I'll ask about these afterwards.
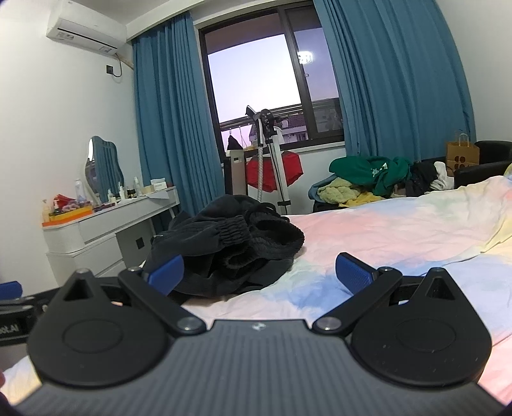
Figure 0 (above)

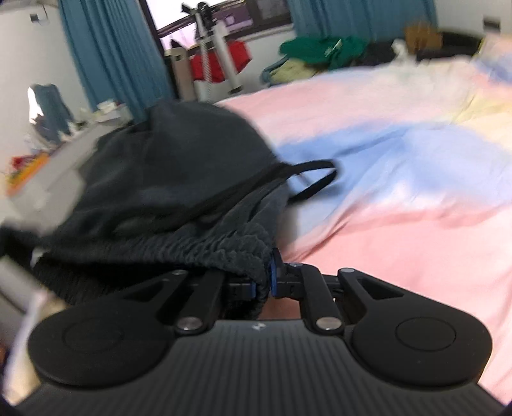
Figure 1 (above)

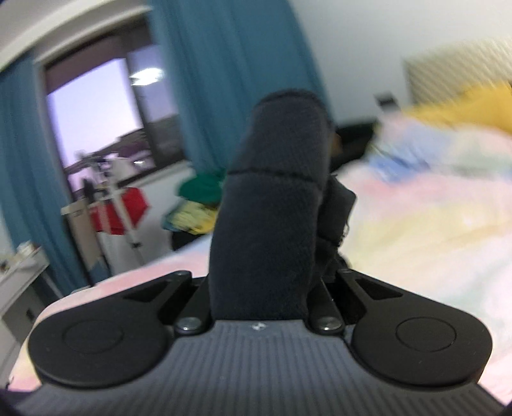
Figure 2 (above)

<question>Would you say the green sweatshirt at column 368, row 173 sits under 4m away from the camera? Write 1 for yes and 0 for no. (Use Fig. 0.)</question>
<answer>1</answer>
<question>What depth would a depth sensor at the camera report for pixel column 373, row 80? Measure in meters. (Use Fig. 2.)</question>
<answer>1.45</answer>
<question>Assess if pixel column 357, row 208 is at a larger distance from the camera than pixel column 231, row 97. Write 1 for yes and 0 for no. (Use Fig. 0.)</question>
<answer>0</answer>
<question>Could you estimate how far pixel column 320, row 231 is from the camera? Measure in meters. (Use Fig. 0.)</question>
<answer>0.63</answer>
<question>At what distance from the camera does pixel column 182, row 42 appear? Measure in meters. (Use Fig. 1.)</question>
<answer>1.69</answer>
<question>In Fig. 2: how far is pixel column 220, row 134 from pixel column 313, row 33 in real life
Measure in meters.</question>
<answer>1.25</answer>
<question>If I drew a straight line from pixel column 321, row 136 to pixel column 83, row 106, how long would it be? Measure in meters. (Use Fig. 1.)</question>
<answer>2.28</answer>
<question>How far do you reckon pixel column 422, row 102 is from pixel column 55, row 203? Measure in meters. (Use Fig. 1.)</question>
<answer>1.57</answer>
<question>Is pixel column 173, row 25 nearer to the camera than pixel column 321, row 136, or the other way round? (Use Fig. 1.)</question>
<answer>pixel column 321, row 136</answer>
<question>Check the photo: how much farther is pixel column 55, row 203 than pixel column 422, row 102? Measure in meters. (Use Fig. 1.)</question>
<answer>0.57</answer>
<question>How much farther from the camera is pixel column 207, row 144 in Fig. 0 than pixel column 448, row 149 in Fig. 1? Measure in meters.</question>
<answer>1.81</answer>
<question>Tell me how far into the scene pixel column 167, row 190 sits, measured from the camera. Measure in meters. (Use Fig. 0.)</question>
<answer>2.01</answer>
